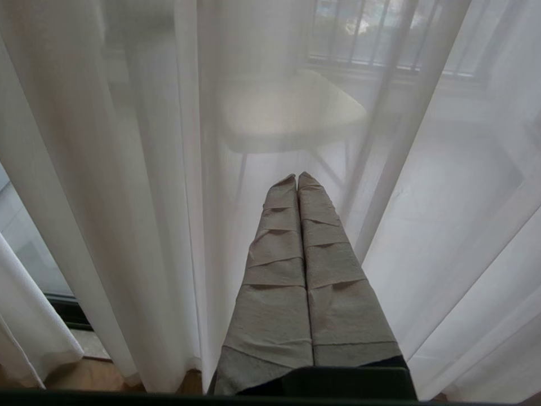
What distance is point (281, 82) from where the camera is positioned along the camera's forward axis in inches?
17.63

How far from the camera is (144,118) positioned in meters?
0.47

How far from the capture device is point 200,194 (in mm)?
547

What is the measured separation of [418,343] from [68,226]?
2.555 ft

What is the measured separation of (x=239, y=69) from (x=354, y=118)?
16.0 centimetres

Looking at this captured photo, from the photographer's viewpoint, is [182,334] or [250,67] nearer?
[250,67]

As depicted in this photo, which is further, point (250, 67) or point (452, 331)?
point (452, 331)

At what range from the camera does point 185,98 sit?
17.71 inches

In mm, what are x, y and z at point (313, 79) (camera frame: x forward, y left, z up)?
(447, -52, 152)

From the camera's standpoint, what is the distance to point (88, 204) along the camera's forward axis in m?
0.49

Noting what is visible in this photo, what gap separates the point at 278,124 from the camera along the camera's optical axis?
484 millimetres

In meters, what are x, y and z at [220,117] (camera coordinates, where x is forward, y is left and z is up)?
(0.472, 0.065, 0.111)

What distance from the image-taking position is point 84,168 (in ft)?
1.49

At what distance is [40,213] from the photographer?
53.4 cm

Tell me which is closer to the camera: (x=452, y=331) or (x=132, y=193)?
(x=132, y=193)

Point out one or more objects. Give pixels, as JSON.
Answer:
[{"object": "hanging curtain", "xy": [468, 198]}]

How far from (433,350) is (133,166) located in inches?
33.09

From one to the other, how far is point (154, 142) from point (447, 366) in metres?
0.89
